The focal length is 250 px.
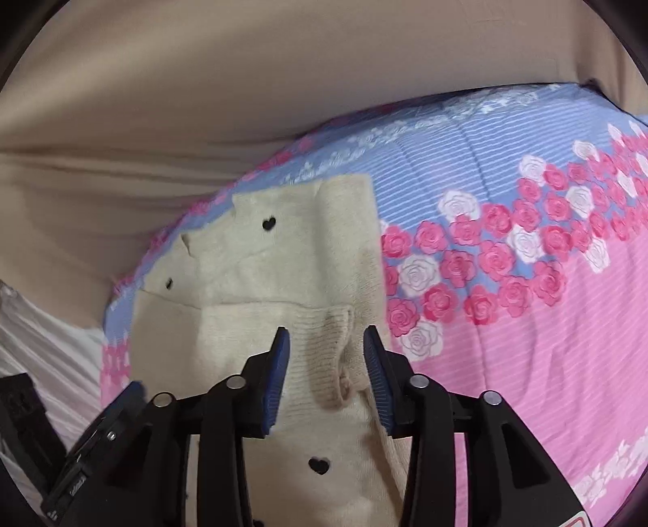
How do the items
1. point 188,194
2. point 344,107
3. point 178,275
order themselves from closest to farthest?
point 344,107 < point 178,275 < point 188,194

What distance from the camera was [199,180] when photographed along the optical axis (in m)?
0.41

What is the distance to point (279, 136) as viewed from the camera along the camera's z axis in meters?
0.35

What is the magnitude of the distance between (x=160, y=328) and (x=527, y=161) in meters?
0.55

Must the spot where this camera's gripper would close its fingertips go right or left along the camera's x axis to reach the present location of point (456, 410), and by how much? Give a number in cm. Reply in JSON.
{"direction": "right", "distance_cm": 4.2}

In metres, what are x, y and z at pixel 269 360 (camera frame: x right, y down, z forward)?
(-0.022, 0.034, 0.094)

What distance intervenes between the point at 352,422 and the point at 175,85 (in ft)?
1.17

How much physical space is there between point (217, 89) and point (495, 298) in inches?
13.16

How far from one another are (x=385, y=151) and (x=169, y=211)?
471 mm

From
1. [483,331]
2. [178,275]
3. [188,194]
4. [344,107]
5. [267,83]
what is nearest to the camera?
[483,331]

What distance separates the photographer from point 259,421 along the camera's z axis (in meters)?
0.06

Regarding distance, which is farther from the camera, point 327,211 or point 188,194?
point 188,194

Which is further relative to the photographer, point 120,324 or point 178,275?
point 120,324

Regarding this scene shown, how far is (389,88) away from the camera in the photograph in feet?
0.79

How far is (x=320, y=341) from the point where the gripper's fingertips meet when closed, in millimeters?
79

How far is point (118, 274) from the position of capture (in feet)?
1.85

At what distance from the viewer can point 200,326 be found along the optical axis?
296 millimetres

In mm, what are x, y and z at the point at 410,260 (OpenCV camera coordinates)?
(75, -11, 214)

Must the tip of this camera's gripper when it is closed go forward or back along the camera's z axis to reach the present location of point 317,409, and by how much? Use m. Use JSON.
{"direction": "forward", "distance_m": 0.064}

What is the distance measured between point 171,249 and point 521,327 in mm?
495

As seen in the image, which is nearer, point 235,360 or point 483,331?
point 483,331

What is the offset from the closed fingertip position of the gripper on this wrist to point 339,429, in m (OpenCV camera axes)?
(0.011, 0.092, 0.048)

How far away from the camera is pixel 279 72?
19.5 centimetres

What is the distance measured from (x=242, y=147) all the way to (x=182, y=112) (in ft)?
0.47

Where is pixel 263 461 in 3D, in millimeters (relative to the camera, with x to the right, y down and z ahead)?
(-61, 187, 193)

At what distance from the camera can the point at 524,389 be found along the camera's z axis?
0.13m

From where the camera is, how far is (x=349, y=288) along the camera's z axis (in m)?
0.22
